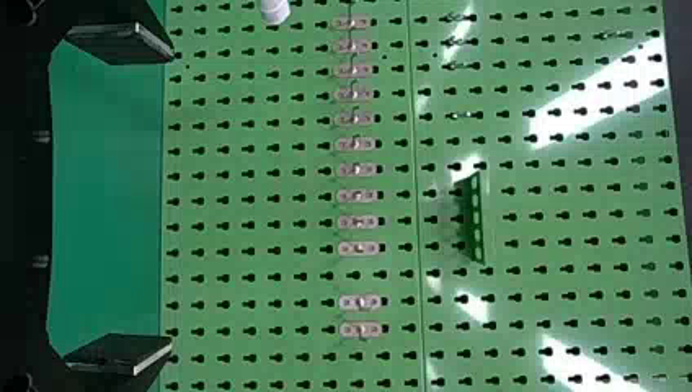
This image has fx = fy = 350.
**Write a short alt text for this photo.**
A robot gripper's view of a green pegboard with a column of small metal pieces mounted on it.

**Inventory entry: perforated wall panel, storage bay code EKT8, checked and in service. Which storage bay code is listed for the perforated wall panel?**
EKT8

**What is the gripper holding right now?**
Nothing, its jaws are open

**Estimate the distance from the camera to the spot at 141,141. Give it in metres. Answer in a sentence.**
In this image, the depth of the spot at 141,141 is roughly 0.638 meters.

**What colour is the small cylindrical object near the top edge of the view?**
The small cylindrical object is white.

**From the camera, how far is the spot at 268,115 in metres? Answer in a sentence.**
The depth of the spot at 268,115 is 0.699 meters.

